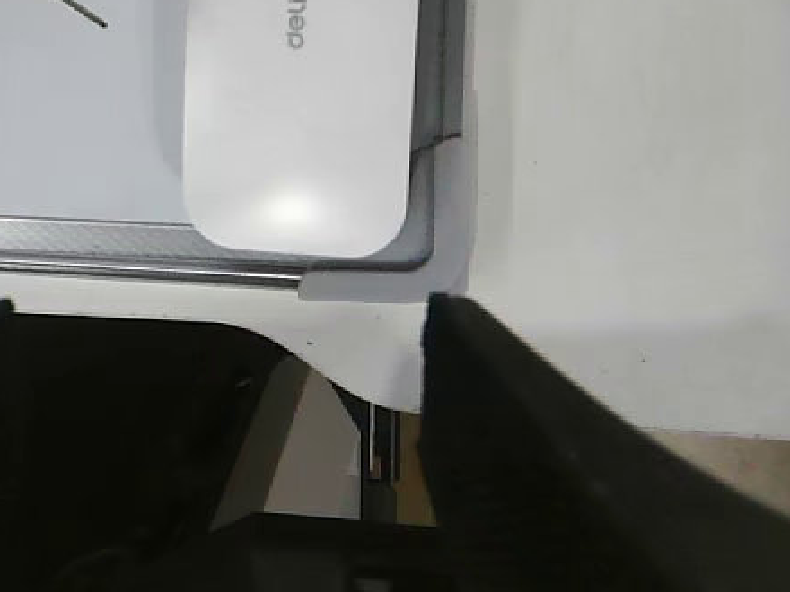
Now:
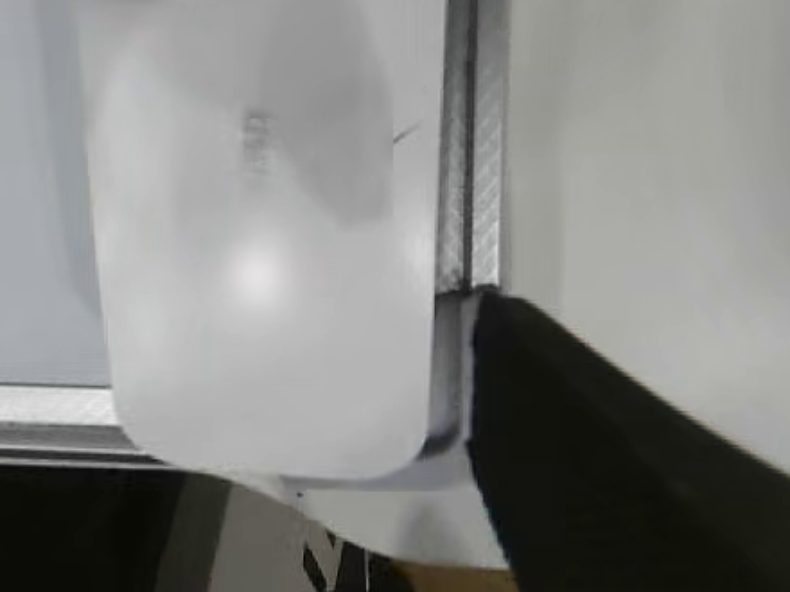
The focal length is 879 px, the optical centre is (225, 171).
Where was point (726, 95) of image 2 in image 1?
[622, 16]
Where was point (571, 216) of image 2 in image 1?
[518, 105]
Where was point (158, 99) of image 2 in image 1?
out of view
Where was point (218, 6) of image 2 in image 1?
out of view
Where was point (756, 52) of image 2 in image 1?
out of view
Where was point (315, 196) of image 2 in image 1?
[334, 22]
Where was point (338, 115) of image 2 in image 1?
out of view
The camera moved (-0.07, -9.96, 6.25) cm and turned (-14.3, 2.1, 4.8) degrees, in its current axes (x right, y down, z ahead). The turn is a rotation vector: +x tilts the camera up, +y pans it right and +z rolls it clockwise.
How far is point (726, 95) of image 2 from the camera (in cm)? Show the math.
Match in image 1: (622, 16)
Lens distortion: small
With the camera's turn undone = (622, 16) rotated by (14.3, -2.1, -4.8) degrees = (591, -256)
Parallax in y = -256 − 95 = -351 px
Pixels from centre = -256 − 171 = -427 px
Depth = (focal length × move down − pixels from centre × move ahead) / parallax = (879 × (-9.96) − (-427) × 6.25) / (-351) = (-8754.84 − (-2668.75)) / (-351) = -6086.09 / (-351) = 17.3 cm
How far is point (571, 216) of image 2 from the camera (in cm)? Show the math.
Match in image 1: (518, 105)
Lens distortion: small
With the camera's turn undone = (518, 105) rotated by (14.3, -2.1, -4.8) degrees = (481, -147)
Parallax in y = -147 − 216 = -363 px
Pixels from centre = -147 − 171 = -318 px
Depth = (focal length × move down − pixels from centre × move ahead) / parallax = (879 × (-9.96) − (-318) × 6.25) / (-363) = (-8754.84 − (-1987.5)) / (-363) = -6767.34 / (-363) = 18.6 cm
